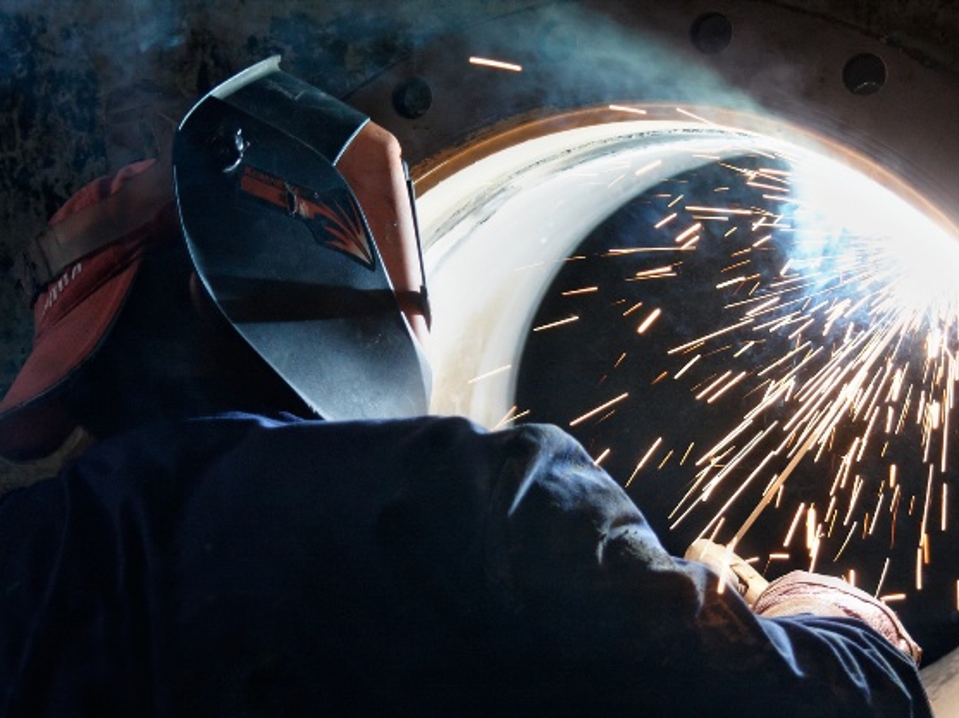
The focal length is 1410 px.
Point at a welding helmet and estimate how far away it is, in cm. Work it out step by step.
Pixel: (300, 241)
Edge pixels: (224, 83), (386, 417)
Apparent size = sqrt((386 - 224)^2 + (417 - 83)^2) = 371 px
Physical size: about 30.6 cm
Distance from the camera = focal length * physical size / apparent size = 1410 * 30.6 / 371 = 116.3 cm
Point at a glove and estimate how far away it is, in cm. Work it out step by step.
Pixel: (803, 594)
Edge pixels: (686, 553), (921, 649)
Apparent size = sqrt((921 - 686)^2 + (649 - 553)^2) = 254 px
Physical size: about 24.3 cm
Distance from the camera = focal length * physical size / apparent size = 1410 * 24.3 / 254 = 134.9 cm
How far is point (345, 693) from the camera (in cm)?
97.7
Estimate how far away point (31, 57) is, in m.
1.38
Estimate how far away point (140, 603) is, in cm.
96.3
